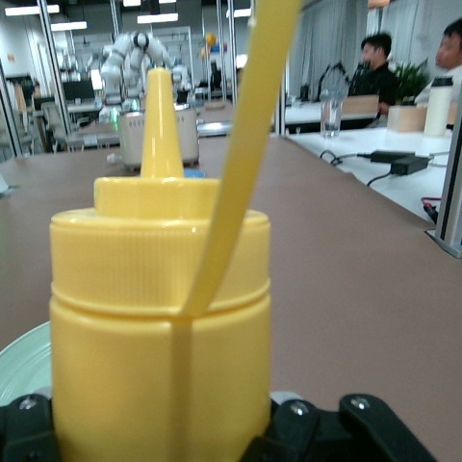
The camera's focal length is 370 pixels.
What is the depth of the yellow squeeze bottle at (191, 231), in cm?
8.8
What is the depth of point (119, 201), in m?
0.086
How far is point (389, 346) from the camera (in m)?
0.361
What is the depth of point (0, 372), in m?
0.342
